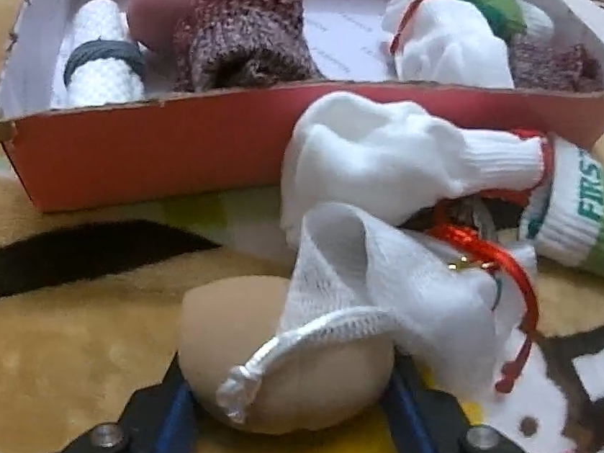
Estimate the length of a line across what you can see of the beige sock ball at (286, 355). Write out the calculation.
Real size ≈ 5.1 cm
Endpoints: (178, 352), (394, 359)
Size in the image = √((394 − 178)² + (359 − 352)²) = 216 px
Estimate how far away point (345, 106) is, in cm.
10.2
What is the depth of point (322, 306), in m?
0.096
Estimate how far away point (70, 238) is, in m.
0.138
